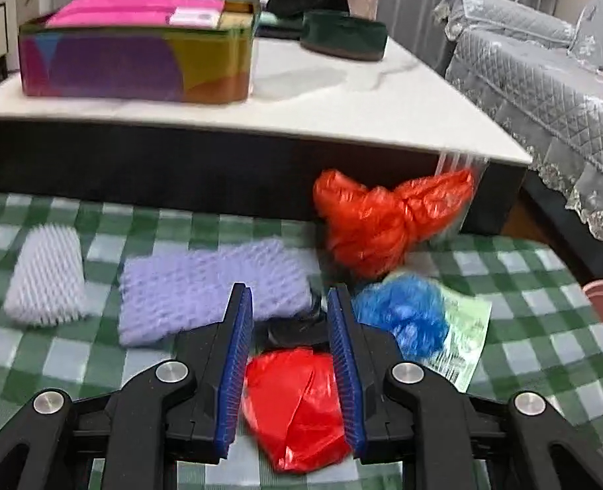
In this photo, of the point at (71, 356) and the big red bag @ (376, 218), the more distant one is the big red bag @ (376, 218).
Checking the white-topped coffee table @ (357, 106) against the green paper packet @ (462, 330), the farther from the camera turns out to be the white-topped coffee table.
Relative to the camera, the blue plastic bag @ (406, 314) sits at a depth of 10.4 inches.
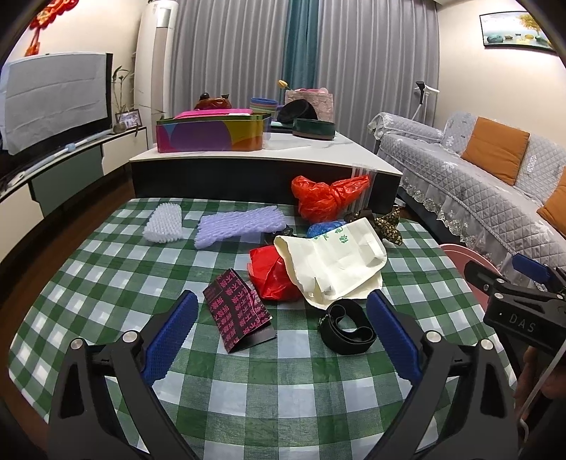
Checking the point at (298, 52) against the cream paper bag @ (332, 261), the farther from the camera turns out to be the point at (298, 52).
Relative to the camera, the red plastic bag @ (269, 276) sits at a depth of 9.4 inches.
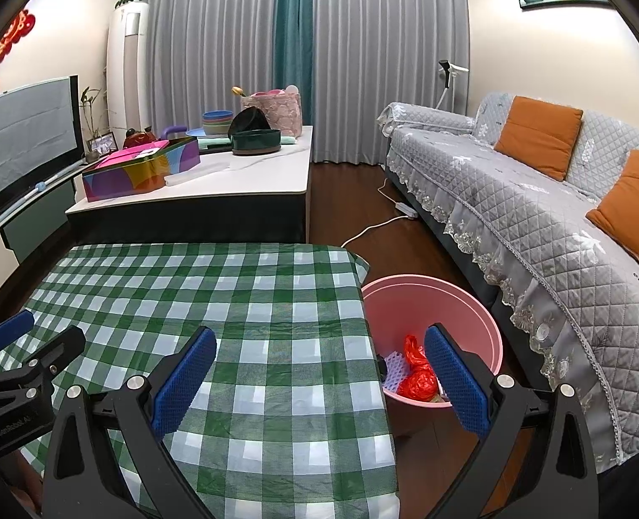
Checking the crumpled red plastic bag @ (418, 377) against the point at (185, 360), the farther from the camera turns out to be the crumpled red plastic bag @ (418, 377).
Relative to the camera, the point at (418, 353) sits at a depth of 17.6 inches.
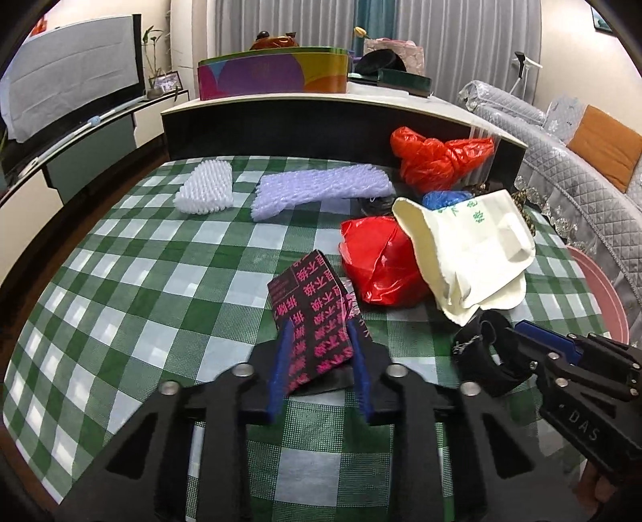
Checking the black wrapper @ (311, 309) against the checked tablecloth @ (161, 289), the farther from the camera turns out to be the checked tablecloth.
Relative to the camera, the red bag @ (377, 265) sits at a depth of 6.5 inches.
